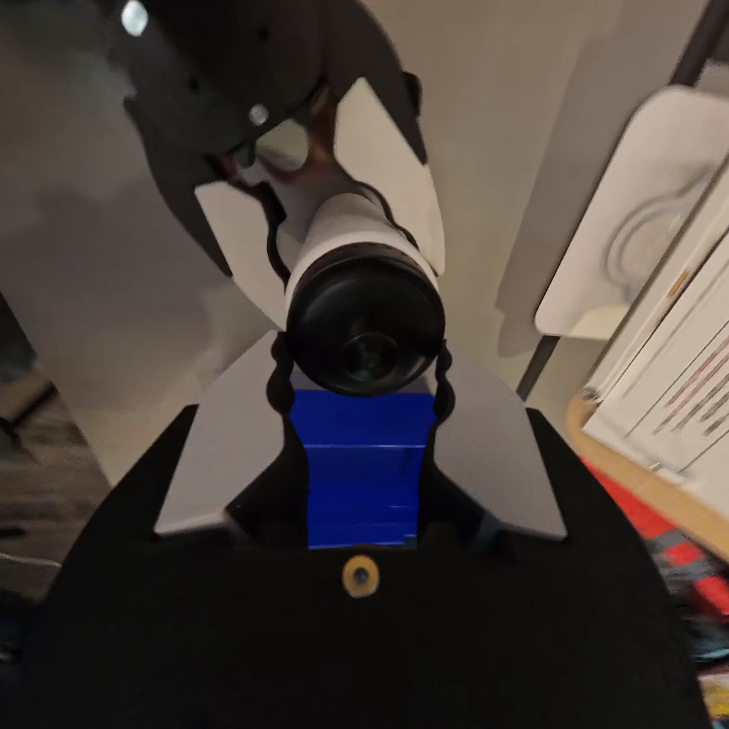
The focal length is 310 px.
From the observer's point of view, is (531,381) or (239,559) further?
(531,381)

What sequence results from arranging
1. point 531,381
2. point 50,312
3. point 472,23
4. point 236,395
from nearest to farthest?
point 236,395
point 472,23
point 50,312
point 531,381

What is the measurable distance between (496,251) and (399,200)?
216 mm

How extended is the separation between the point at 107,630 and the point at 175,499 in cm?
2.1

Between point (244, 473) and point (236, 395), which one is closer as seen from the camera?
point (244, 473)

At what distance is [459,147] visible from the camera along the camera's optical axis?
262 millimetres

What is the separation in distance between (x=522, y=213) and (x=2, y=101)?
16.55 inches

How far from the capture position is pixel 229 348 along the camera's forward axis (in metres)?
0.349

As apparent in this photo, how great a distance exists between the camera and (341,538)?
17.08 inches

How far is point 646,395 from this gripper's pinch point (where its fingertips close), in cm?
24.8

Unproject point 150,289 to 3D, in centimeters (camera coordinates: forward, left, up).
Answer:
(30.3, 21.2, 7.4)

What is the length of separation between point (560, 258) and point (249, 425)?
1.207 feet

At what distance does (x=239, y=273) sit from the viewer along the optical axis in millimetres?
154

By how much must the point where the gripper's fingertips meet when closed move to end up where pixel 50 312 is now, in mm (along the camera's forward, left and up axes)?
(163, 313, 41)

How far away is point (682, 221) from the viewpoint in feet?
1.001

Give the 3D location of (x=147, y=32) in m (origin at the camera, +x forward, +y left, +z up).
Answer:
(0.102, 0.073, 0.111)

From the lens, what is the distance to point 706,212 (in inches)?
7.11

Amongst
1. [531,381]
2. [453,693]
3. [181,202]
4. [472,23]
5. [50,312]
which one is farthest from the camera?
[531,381]

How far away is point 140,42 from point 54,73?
20.0 centimetres

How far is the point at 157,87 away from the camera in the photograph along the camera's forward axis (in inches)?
4.34

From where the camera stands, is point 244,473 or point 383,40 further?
point 383,40

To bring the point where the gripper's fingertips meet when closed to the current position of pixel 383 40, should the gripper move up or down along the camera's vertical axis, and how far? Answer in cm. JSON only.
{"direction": "up", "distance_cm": 10.8}

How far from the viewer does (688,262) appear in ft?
0.634

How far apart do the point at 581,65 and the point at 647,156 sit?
0.341 feet

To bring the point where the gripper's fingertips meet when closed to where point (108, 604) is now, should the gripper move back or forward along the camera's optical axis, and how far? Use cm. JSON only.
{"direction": "back", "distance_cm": 9.4}

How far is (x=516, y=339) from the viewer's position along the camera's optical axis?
38.2 cm

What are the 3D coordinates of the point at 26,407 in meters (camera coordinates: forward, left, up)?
(0.648, 0.716, -0.090)
